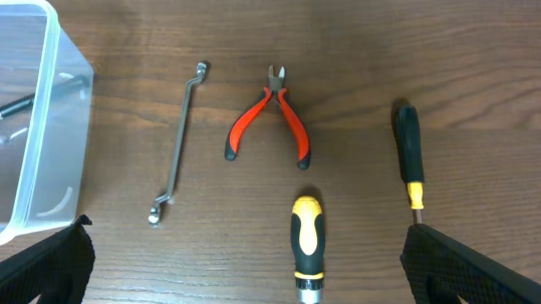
(1) Approach-axis distance from fingertips to the wrench, please. I need it in inches. Round it. Reply in plain English.
Solution: The along-axis distance from the fingertips to the wrench works out to 7 inches.
(2) What is the remaining forward travel for the fingers to reach the container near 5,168? I need it in inches. Round it. Reply in plain English.
Solution: To be level with the container, the gripper must still advance 8 inches.
(3) Could you estimate how far the yellow-and-black screwdriver near 306,222 is from the fingertips of the gripper? I need it in inches. Round it. Reply in plain English.
Solution: The gap from the gripper tips to the yellow-and-black screwdriver near 306,222 is around 8 inches.
(4) Sideways move to line up with the wrench, please. I need it in inches. Round it. Reply in plain English.
Solution: The arm's lateral step to align the jaws with the wrench is 3 inches to the left.
